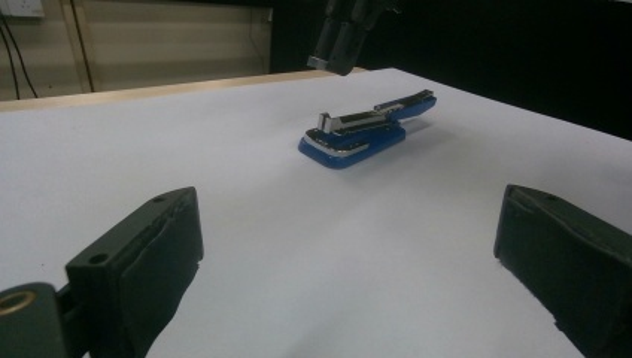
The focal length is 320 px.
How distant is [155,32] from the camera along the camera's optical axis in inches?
51.77

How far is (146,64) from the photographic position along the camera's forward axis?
53.26 inches

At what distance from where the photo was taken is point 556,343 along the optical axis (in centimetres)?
17.2

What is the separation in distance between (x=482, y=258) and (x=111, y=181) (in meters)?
0.276

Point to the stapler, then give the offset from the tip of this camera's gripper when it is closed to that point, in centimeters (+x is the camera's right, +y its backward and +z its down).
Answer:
[365, 130], offset (4.2, -22.4, -5.8)

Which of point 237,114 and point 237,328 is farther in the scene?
point 237,114

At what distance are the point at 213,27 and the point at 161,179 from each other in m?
1.415

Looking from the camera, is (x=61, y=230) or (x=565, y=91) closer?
(x=61, y=230)

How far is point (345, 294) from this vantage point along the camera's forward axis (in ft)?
0.598

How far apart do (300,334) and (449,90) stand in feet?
1.860

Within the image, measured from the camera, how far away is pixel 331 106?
0.443 m

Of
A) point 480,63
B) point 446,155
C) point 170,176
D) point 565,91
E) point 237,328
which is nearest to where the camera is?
point 237,328

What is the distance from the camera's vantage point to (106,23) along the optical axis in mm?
1203

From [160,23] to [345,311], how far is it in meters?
1.489

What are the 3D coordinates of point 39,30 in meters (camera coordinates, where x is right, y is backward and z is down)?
(-0.951, -1.105, -0.511)

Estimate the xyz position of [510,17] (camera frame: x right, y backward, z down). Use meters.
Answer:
(0.508, -0.840, -0.424)

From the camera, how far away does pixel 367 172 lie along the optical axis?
0.305 meters

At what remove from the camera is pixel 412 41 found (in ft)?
3.438
